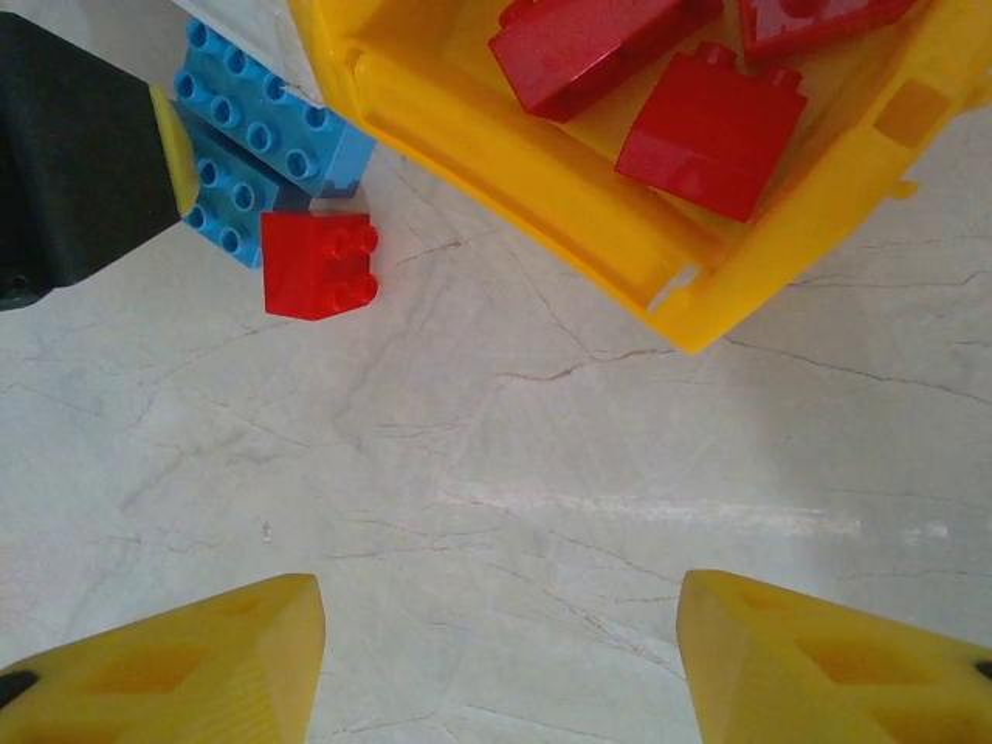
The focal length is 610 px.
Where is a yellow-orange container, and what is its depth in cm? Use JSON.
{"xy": [408, 68], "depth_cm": 14.3}
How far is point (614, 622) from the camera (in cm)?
21.2
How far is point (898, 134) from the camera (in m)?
0.083
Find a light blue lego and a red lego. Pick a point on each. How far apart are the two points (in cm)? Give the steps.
Light blue lego: pixel (298, 138), depth ≈ 18.5 cm
Red lego: pixel (710, 132), depth ≈ 13.2 cm
Gap in the image plane ≈ 10.8 cm
Depth gap = 18.5 - 13.2 = 5.3 cm
Straight-line distance = √(gap in the image plane² + depth gap²) = √(10.8² + 5.3²) = 12.0 cm
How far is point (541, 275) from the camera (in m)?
0.188
